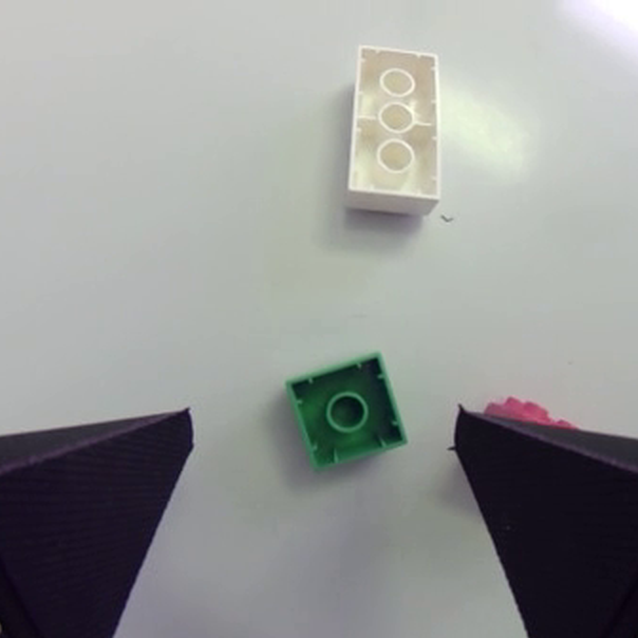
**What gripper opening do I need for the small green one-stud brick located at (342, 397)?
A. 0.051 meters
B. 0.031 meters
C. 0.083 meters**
B.

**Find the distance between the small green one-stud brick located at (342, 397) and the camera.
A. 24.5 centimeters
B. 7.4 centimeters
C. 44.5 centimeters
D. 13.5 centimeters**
D.

